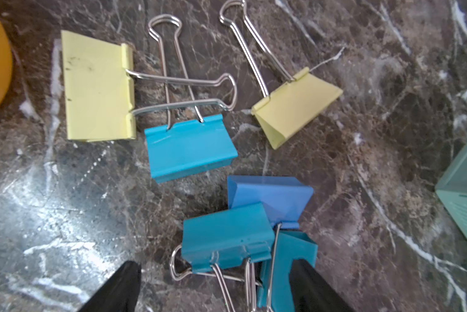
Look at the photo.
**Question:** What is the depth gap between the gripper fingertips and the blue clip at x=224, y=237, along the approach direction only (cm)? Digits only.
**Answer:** 2.1

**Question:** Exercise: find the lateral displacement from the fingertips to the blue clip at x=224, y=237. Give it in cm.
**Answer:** 0.6 to the right

